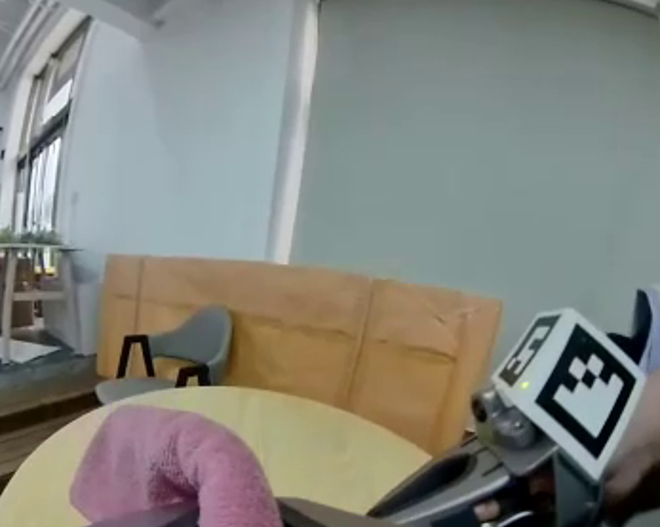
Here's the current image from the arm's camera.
Please report the distance between the lens and the spot at (x=232, y=307). 1158 millimetres
Please report the distance between the lens and the spot at (x=23, y=318). 1716 millimetres
Please report the distance between the lens and the spot at (x=267, y=349). 1086 millimetres
Please report the distance between the lens and the spot at (x=295, y=301). 1081 millimetres
Please report the distance between the lens and the spot at (x=151, y=366). 1077 millimetres
Please report the distance between the lens and the spot at (x=295, y=278). 1092 millimetres
What is the distance between the spot at (x=295, y=301) and the spot at (x=23, y=318), measured point to point? 2834 millimetres
